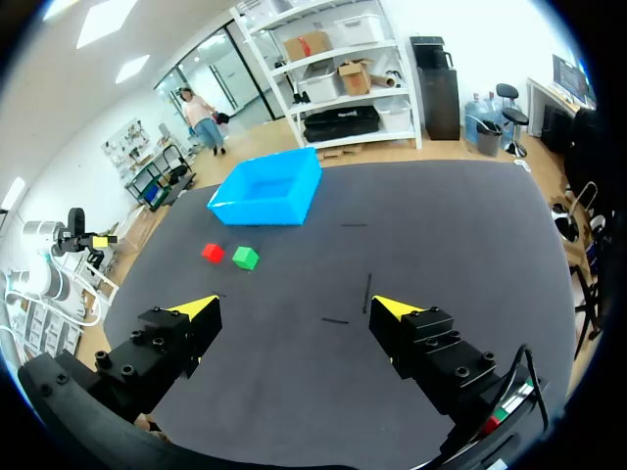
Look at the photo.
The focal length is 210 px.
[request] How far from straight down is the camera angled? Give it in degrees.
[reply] 44 deg
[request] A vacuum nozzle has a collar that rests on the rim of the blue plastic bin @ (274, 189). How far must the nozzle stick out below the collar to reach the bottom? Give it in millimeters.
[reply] 72 mm
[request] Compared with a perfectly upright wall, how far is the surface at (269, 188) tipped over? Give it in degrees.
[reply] 85 deg
